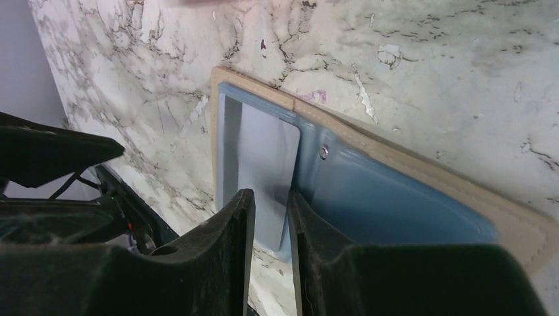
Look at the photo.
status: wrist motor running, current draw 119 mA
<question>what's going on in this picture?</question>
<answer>a black gripper is reaching toward a shallow blue and tan tray-like object on a stained, marble-look surface.</answer>
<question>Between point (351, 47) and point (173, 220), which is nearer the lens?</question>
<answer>point (351, 47)</answer>
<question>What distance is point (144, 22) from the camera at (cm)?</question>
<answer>20.4 centimetres</answer>
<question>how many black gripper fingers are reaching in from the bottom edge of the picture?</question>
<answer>two</answer>
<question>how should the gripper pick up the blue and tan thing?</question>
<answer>pinch it gently by its raised rim</answer>
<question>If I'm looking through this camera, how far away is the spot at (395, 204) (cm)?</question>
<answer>10.8 centimetres</answer>
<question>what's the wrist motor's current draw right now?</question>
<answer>the wrist motor is drawing 119 mA.</answer>
